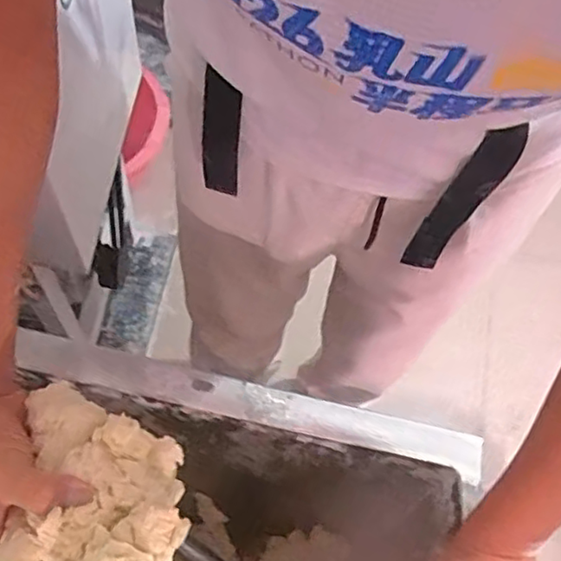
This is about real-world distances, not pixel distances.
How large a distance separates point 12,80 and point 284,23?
18.3 centimetres

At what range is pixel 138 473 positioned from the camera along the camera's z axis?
1.255 feet

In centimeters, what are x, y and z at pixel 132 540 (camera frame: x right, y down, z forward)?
(-8.5, 14.9, 34.4)

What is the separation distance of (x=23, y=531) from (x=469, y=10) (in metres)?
0.360

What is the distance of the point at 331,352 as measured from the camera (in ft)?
3.136

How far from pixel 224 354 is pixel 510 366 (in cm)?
78.4

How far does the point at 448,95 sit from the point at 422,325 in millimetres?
449

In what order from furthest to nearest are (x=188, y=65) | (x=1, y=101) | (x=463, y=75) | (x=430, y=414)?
(x=430, y=414) > (x=188, y=65) > (x=1, y=101) > (x=463, y=75)

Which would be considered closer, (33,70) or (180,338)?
(33,70)

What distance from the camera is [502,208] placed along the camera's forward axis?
0.579m

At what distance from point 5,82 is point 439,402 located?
4.200 ft

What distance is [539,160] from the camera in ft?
1.789

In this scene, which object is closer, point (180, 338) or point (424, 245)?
point (424, 245)

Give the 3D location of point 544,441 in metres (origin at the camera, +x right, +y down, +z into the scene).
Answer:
(0.173, 0.108, 0.427)

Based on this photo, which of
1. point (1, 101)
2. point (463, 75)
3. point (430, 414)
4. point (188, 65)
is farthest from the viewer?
point (430, 414)

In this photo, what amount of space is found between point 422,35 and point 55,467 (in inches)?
12.37

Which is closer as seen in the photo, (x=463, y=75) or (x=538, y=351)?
(x=463, y=75)

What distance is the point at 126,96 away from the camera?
956 mm

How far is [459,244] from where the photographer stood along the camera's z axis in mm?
607

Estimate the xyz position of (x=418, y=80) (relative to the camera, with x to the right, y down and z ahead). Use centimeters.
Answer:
(6.1, -8.7, 30.8)

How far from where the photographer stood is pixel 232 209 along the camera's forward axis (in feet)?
2.189

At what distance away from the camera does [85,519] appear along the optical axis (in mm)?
352

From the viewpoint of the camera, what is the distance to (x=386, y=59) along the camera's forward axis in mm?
296
